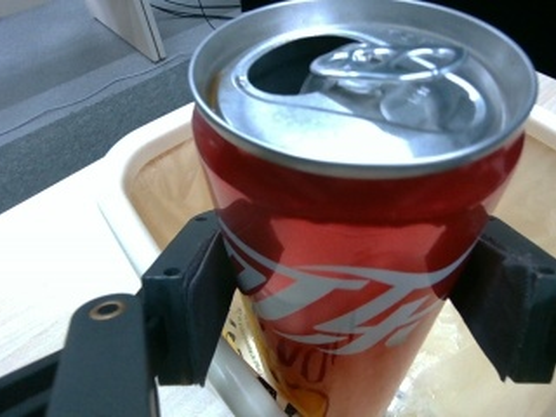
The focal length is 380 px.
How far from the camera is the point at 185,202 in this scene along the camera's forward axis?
0.169 metres

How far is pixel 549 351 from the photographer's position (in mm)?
68

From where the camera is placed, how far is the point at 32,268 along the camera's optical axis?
11.36 inches

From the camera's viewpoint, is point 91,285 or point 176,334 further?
point 91,285

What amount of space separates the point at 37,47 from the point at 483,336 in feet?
6.880

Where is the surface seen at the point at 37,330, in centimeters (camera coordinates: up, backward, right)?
(-8.0, -25.9, -15.5)

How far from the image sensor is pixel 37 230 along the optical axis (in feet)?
1.015

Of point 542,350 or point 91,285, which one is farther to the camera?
point 91,285

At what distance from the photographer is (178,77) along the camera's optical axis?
1536 mm

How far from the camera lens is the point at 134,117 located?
1.404 m

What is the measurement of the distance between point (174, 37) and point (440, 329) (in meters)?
1.798

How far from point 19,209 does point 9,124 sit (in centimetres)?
135.2

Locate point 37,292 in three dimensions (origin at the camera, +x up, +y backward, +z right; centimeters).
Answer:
(-5.8, -27.6, -16.6)

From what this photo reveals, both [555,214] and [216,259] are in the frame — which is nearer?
[216,259]

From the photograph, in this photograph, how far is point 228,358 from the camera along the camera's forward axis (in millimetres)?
79

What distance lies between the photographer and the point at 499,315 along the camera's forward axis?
0.075m

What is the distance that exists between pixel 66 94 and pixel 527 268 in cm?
172.9
